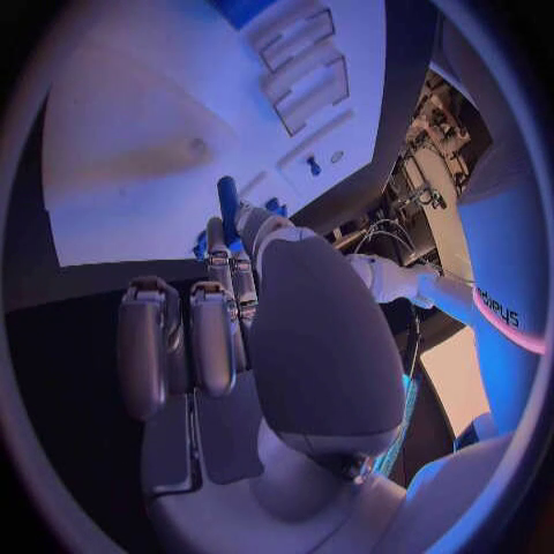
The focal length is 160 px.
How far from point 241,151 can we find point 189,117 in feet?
0.211

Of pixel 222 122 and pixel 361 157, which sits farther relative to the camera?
pixel 361 157

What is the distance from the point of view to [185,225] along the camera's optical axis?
20.0 centimetres

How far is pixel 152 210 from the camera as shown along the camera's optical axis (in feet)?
0.460

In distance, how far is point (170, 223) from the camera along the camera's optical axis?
0.580 feet

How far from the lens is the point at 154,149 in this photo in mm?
88

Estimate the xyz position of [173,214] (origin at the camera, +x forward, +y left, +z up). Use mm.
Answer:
(167, 125, 62)

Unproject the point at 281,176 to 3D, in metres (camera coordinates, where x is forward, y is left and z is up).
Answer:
(0.204, -0.010, 0.113)

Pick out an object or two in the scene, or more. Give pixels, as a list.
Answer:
- board (139,128)
- peg (227,200)

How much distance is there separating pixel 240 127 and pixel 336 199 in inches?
12.88

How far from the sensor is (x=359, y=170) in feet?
0.910

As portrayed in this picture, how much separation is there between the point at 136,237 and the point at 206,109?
0.520 ft

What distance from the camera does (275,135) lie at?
140 mm

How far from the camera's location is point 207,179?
0.151m

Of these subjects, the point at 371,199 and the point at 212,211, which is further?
the point at 371,199

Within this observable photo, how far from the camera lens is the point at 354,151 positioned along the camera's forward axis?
0.690ft

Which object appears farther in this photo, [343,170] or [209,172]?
[343,170]

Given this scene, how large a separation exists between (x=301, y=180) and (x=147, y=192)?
0.212 meters
